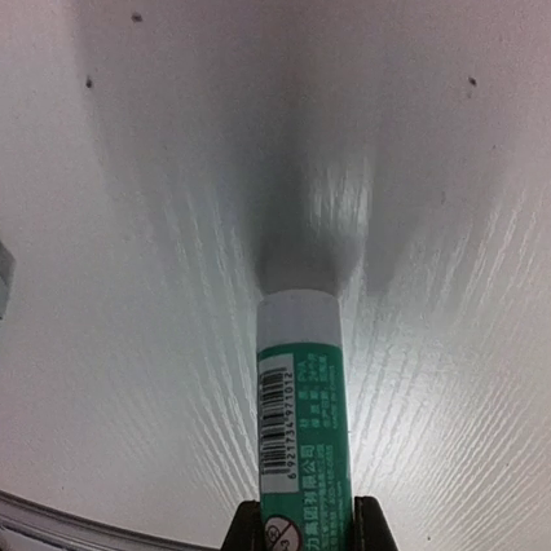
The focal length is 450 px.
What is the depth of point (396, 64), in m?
0.069
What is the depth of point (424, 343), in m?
0.115
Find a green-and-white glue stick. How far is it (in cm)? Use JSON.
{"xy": [303, 410], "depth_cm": 8.6}
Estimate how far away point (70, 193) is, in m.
0.092
